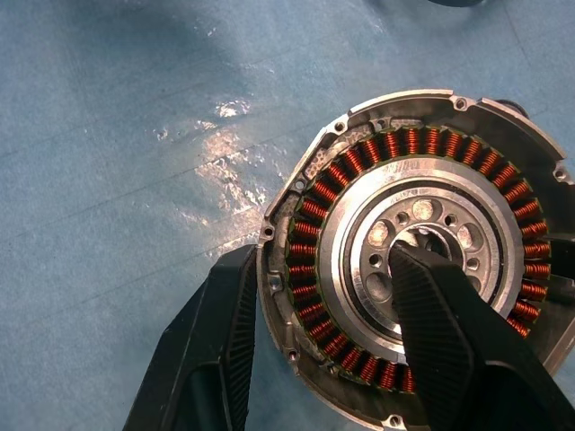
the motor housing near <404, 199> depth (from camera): 4.4 inches.
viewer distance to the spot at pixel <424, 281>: 3.1 inches.
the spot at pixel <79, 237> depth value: 5.3 inches.
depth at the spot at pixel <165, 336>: 2.6 inches.
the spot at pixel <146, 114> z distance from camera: 5.8 inches.
